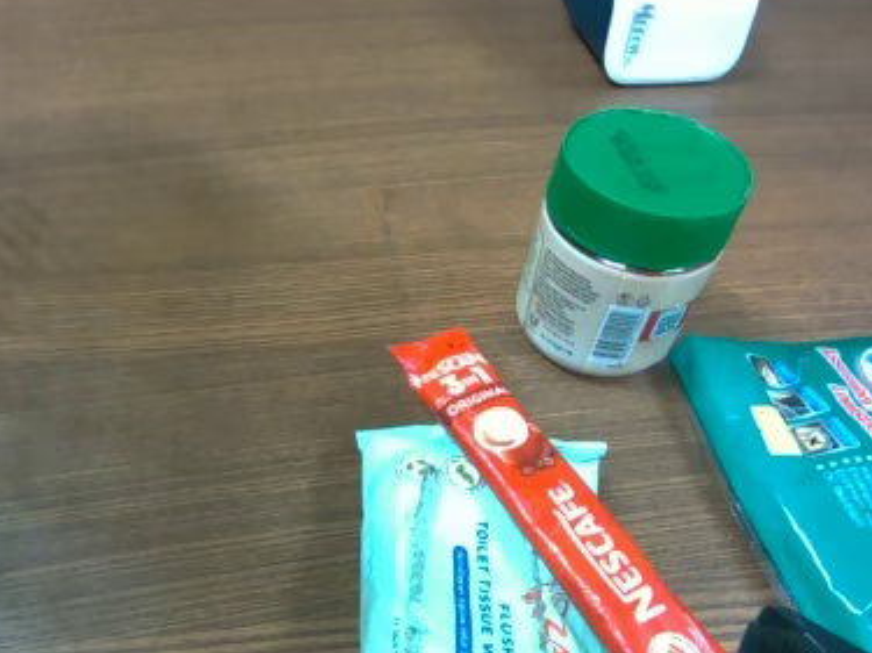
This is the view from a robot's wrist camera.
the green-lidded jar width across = 6 centimeters
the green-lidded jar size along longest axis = 10 centimeters
